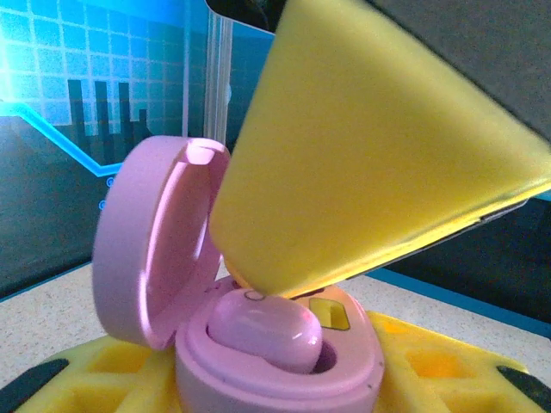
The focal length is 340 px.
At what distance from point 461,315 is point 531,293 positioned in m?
0.136

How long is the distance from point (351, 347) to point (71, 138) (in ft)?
1.892

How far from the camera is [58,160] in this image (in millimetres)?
506

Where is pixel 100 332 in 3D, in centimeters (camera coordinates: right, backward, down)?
(-22.4, -42.6, 16.2)

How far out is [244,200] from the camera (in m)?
0.053

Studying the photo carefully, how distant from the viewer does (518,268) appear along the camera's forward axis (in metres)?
0.565

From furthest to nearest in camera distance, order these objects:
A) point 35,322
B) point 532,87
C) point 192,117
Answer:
point 192,117
point 35,322
point 532,87

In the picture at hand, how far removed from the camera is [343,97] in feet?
0.126

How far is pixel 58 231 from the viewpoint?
1.756 feet

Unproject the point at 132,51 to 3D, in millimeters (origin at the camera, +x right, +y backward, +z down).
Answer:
(-244, -565, -264)

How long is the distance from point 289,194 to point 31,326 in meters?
0.512

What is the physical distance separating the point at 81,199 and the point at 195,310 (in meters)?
0.574

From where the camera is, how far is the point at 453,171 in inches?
1.43

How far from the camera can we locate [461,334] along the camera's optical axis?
1.640 ft

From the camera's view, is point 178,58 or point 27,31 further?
point 178,58

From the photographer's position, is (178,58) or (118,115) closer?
(118,115)

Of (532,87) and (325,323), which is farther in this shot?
(325,323)

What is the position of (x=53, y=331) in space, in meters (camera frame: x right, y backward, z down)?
(-0.280, -0.419, 0.159)

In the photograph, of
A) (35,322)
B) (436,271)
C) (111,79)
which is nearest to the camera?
(35,322)

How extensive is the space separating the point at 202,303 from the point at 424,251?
0.638m

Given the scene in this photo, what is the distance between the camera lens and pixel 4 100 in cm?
42.8

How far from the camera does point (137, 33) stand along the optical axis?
56.5cm

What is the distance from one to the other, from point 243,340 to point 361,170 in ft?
0.114
